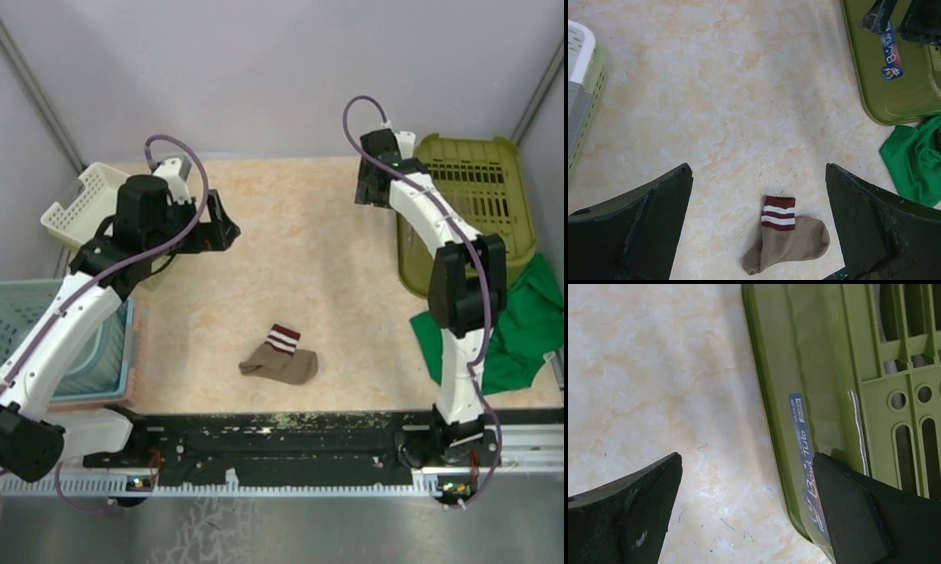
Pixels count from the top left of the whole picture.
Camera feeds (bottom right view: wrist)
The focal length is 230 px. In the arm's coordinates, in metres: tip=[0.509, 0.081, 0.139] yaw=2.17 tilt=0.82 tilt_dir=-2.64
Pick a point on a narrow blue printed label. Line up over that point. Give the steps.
Narrow blue printed label: pixel (800, 421)
Spot straight below the gripper: (739, 437)
Gap right in the image ≈ 0.041 m
Gap up in the image ≈ 0.021 m
Image right, in the arm's axes = (cos(yaw), sin(yaw)) = (cos(2.17), sin(2.17)) = (-0.564, 0.826)
Image up, in the arm's axes = (-sin(yaw), cos(yaw)) = (-0.826, -0.564)
Move = gap right × image right + gap up × image up = 0.041 × (-0.564, 0.826) + 0.021 × (-0.826, -0.564) = (-0.040, 0.022) m
Target = tip + move = (0.509, 0.081) + (-0.040, 0.022) = (0.469, 0.103) m
Distance to move = √((-0.040)² + 0.022²) = 0.046 m
Lined up before the move (within 0.02 m)? 0.046 ≥ 0.02, so no
